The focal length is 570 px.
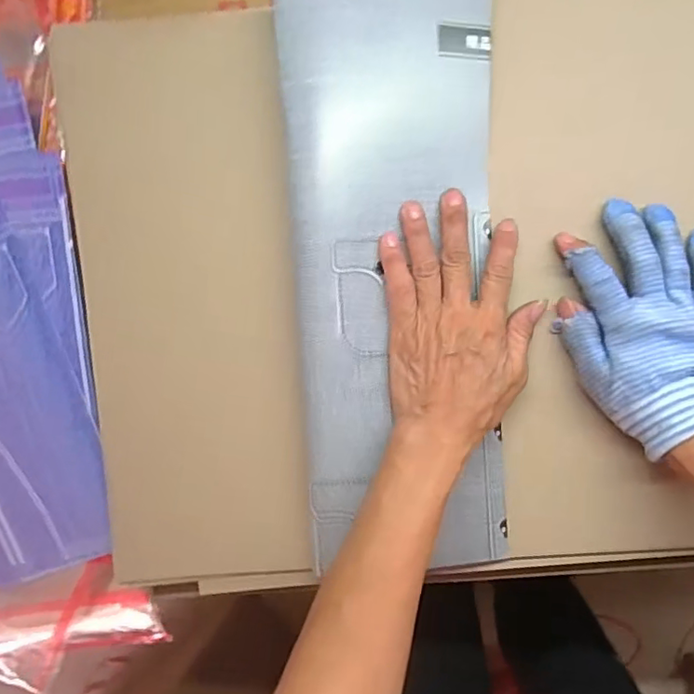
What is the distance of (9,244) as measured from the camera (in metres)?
0.426

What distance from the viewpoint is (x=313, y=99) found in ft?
1.190

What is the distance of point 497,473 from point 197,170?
30.4 cm

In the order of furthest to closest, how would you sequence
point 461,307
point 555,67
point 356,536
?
point 555,67, point 461,307, point 356,536

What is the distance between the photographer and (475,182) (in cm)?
38.3

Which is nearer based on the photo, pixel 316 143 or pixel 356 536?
pixel 356 536

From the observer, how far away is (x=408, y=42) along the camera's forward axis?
1.184 ft

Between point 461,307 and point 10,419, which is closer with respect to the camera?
point 461,307

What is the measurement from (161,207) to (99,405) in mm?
150

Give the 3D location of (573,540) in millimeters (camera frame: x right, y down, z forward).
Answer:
(158, 135, 377)

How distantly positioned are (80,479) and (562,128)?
0.454 metres

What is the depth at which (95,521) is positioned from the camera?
44.1cm

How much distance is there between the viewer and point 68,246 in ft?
1.378

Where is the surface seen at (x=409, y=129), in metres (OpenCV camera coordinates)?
(0.041, -0.138, 0.368)

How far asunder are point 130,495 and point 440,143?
33.2cm

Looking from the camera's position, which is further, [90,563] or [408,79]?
[90,563]

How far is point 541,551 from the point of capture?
0.382 meters

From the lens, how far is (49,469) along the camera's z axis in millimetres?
442

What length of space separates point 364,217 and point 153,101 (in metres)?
0.172

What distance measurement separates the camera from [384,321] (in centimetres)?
37.3

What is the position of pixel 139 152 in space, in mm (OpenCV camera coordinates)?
(-144, -136, 418)

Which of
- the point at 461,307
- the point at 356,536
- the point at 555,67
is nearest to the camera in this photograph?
the point at 356,536

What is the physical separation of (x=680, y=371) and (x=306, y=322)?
237mm
